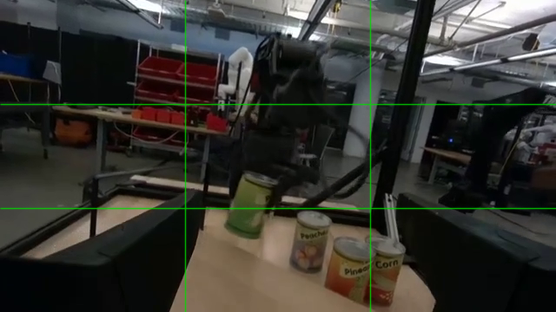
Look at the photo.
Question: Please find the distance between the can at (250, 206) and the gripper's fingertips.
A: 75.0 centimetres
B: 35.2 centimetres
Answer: B

